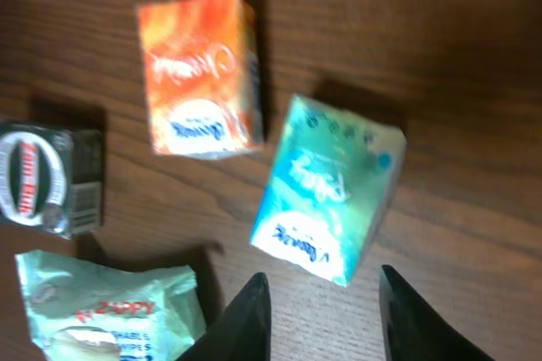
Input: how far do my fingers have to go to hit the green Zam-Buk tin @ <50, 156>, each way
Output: Left: 0.152 m, up: 0.006 m, forward: 0.100 m
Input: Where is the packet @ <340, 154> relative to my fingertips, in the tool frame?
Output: Right: 0.010 m, up: 0.023 m, forward: 0.057 m
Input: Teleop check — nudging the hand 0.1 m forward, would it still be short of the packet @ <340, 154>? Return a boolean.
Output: False
